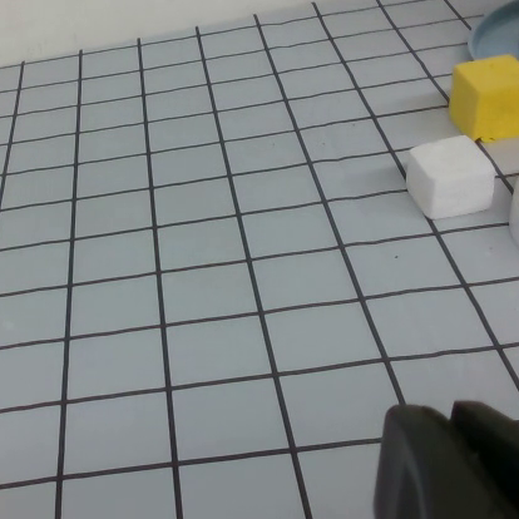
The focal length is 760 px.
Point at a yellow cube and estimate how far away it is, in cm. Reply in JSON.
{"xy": [493, 97], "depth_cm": 42.4}
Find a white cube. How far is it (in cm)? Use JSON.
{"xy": [449, 177], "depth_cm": 38.3}
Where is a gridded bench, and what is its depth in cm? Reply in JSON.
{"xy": [122, 310], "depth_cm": 36.9}
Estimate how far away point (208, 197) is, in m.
0.435
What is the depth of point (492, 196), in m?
0.390
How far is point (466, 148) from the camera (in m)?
0.399
